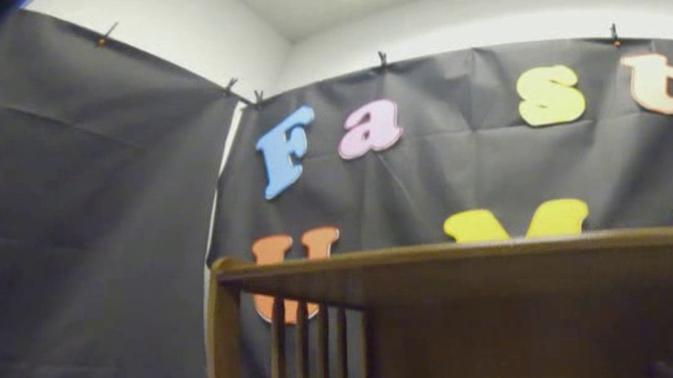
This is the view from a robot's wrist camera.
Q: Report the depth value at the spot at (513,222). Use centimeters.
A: about 86.5 centimeters
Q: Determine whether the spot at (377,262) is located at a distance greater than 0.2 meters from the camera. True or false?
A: true
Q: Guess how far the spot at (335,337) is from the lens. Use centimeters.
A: about 57.6 centimeters
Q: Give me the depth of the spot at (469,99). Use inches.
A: about 44.8 inches
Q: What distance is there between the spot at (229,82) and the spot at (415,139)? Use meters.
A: about 0.969 meters
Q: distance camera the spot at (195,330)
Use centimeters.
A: about 116.7 centimeters
